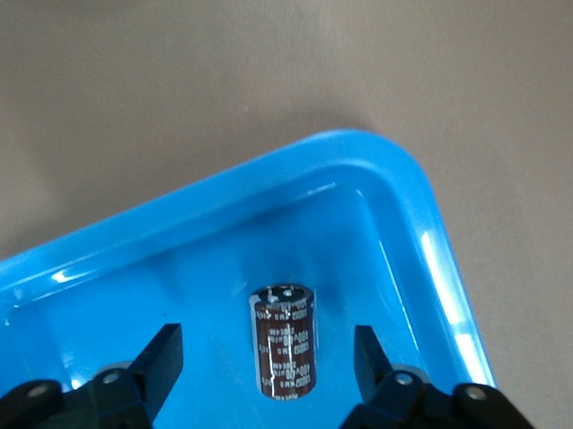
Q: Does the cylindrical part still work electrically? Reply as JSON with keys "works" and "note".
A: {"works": null, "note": "can't tell from a photo"}
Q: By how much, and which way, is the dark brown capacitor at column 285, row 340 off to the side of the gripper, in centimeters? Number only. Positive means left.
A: -0.9
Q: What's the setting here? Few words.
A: Blue plastic tray on a greyish-beige surface
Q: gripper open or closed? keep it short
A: Open
